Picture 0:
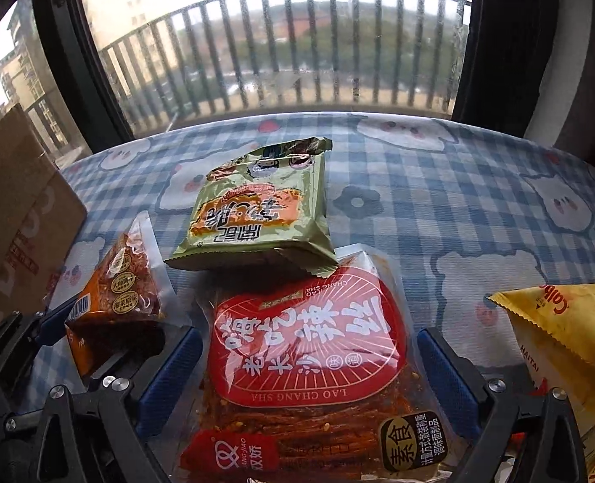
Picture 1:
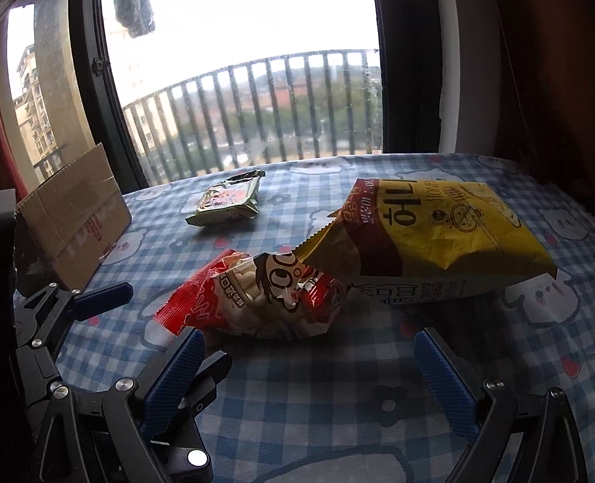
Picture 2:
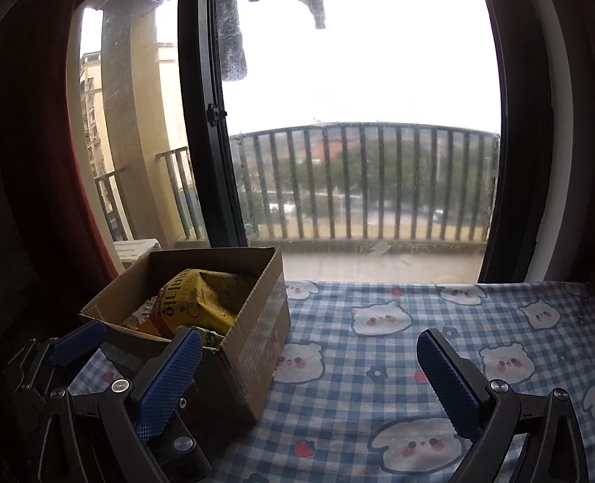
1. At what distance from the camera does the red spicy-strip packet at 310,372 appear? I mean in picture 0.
83 mm.
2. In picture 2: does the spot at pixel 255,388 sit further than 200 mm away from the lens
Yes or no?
Yes.
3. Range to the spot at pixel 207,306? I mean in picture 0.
135 mm.
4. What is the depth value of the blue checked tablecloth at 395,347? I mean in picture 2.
343 mm.
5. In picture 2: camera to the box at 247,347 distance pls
239 mm.
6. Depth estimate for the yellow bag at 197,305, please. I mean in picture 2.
284 mm.
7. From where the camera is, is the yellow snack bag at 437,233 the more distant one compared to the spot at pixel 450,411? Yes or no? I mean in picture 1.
Yes.
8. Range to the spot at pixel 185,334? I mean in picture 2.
98 mm.
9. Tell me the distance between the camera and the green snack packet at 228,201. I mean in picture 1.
316 mm.
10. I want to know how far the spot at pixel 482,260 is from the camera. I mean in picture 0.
131 mm.
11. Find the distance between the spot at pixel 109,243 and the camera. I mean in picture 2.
1075 mm.
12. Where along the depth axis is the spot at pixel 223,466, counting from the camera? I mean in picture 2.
202 mm.
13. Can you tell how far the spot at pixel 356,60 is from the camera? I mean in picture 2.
483 mm.
